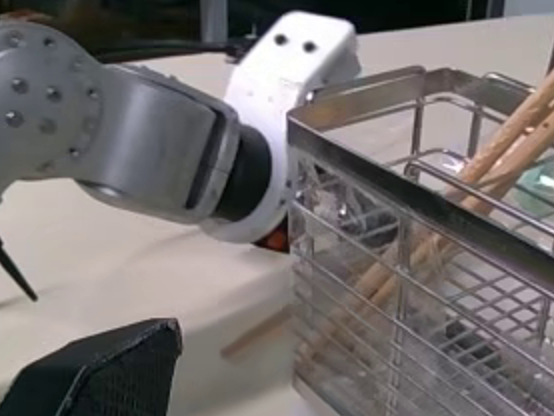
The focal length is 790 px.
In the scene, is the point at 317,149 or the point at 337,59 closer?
the point at 317,149

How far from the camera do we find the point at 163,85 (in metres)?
0.32

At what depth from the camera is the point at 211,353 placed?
0.39 metres

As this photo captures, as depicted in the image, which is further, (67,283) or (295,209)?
(67,283)

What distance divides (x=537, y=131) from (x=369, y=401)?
115 mm

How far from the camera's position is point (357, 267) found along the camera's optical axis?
27.7cm

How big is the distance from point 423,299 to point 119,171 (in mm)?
132

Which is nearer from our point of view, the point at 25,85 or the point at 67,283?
the point at 25,85

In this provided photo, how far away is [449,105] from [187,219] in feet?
0.39

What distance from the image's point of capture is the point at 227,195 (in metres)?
0.35

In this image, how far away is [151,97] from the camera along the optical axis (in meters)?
0.32

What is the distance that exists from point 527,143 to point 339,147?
2.55 inches

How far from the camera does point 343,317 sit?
0.29 m

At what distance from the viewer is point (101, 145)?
311mm

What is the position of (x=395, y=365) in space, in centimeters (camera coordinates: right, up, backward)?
(4.2, -5.5, -27.3)

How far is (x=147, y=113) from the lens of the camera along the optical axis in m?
0.32

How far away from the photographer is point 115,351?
8.3 centimetres

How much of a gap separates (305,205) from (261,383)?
0.12 meters

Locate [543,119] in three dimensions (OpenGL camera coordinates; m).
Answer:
(0.090, 0.030, -0.265)

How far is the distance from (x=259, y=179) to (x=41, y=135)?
0.10m

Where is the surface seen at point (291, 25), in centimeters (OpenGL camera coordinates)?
(0.8, 8.7, -39.2)
